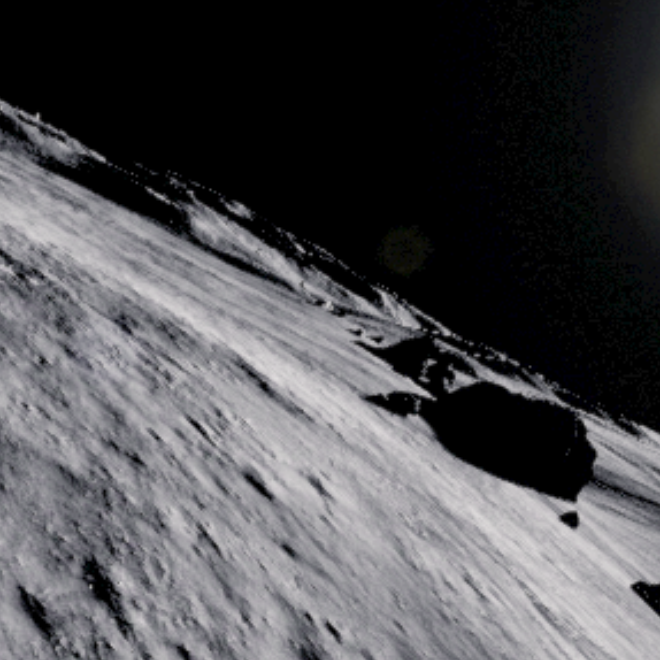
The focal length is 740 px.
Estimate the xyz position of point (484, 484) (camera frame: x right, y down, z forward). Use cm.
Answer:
(814, 827, 4088)

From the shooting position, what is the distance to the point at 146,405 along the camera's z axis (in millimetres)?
16423

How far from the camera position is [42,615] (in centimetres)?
826

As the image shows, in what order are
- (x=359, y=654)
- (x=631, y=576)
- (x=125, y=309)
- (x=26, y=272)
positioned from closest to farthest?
(x=359, y=654) < (x=26, y=272) < (x=125, y=309) < (x=631, y=576)

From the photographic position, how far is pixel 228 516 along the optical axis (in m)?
13.7

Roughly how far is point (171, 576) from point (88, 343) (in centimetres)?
928

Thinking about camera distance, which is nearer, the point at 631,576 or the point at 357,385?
the point at 357,385

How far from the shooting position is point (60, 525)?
9.92 m

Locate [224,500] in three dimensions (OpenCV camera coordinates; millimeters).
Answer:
(-2053, 3223, 14010)

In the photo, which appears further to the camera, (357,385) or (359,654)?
(357,385)

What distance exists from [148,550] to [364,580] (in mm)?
5772

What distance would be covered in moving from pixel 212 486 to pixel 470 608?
7.34 meters

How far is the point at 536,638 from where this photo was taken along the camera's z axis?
19443mm

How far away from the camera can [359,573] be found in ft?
50.0

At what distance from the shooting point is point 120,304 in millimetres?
25706

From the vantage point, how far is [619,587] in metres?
41.6

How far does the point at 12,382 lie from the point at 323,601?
22.4 feet

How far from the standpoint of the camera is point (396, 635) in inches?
541

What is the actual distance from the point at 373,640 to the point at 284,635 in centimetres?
239

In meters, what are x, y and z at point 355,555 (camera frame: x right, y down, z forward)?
(0.47, 4.78, 15.97)

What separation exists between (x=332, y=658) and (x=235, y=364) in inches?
678

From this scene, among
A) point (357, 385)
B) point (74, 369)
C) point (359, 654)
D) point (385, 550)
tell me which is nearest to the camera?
point (359, 654)
